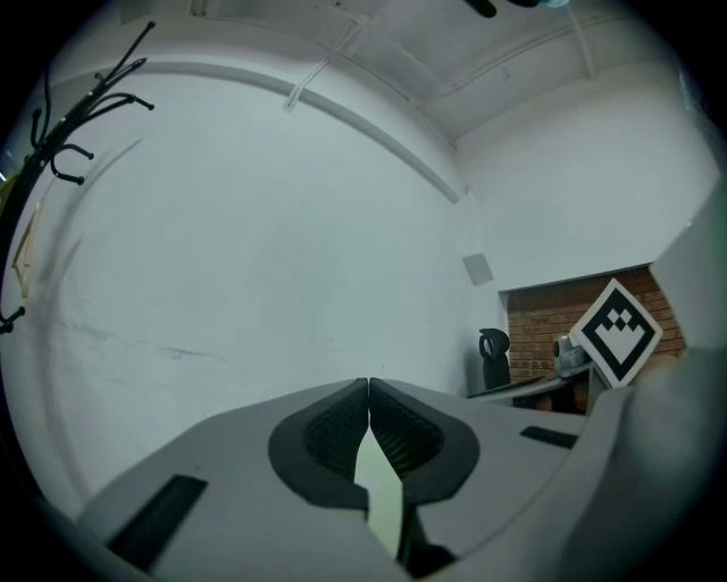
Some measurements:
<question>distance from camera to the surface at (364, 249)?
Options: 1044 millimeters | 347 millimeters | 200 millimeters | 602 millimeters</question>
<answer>602 millimeters</answer>
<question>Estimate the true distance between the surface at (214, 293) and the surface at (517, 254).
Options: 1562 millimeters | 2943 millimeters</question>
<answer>1562 millimeters</answer>
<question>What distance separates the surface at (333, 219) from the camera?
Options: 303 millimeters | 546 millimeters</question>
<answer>546 millimeters</answer>
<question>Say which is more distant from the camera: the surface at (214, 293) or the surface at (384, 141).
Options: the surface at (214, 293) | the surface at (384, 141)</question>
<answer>the surface at (384, 141)</answer>
